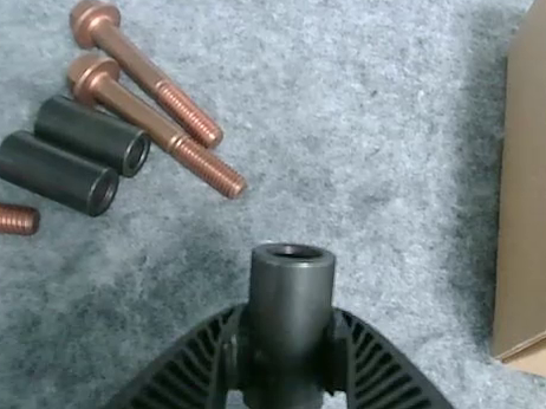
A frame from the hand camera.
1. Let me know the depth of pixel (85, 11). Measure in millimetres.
203
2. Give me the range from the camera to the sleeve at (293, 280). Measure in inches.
5
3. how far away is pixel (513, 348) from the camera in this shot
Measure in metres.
0.16
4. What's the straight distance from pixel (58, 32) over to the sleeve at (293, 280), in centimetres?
15
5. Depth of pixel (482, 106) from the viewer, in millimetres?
223
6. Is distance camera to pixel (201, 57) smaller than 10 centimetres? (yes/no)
no
